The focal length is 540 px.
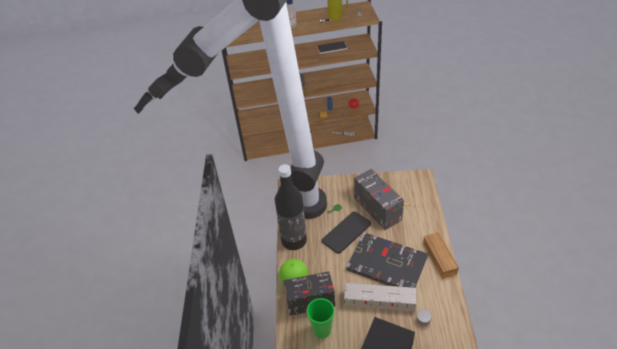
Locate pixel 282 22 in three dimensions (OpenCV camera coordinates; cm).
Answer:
(-5.7, -33.9, 120.8)

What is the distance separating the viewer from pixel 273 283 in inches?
98.98

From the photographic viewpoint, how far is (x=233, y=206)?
2858 millimetres

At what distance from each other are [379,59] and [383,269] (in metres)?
1.522

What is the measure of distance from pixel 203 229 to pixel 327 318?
42.1 cm

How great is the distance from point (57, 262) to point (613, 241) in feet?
8.797

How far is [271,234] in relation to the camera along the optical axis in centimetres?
271.3

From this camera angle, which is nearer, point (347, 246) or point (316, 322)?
point (316, 322)

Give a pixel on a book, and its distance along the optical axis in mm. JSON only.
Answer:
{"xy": [387, 262], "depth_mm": 1503}

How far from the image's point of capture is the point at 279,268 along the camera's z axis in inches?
60.24

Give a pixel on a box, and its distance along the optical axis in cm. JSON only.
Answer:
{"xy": [378, 199], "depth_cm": 155.8}

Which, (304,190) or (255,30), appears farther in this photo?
(255,30)

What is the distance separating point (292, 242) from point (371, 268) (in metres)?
0.235

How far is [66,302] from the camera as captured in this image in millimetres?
2515

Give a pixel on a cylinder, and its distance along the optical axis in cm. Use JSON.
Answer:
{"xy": [423, 318], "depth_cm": 137.3}

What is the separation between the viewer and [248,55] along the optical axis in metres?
2.804

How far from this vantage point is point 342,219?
163.7 cm

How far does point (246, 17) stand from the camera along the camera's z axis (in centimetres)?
120.2

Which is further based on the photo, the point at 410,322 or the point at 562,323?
the point at 562,323

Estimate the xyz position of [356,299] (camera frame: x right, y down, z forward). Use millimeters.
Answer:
(123, 323, 1404)
